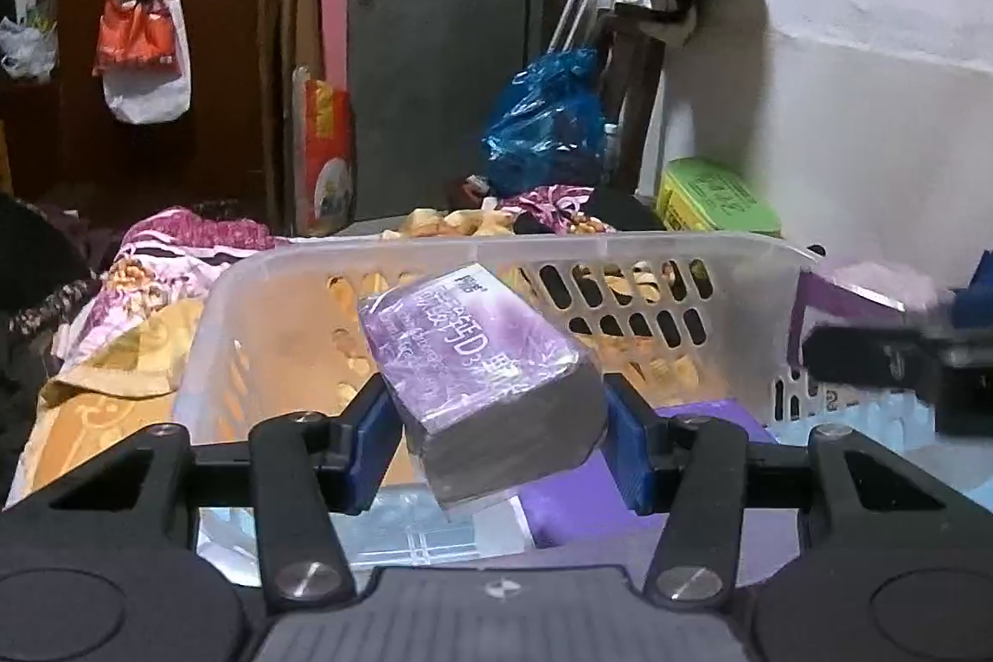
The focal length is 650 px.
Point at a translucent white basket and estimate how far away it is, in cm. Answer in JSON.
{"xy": [297, 301], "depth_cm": 26.9}
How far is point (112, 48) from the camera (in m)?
1.862
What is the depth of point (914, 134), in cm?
83.0
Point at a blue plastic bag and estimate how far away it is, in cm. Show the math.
Position in the image: (547, 133)
Edge pixels: (488, 130), (602, 114)
Size in pixels = √((602 − 488)² + (130 − 114)²) = 115 px
Real size ≈ 28.8 cm
Distance = focal length × real size ÷ size in pixels = 650 × 28.8 ÷ 115 = 162.8 cm
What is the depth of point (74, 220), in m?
1.196
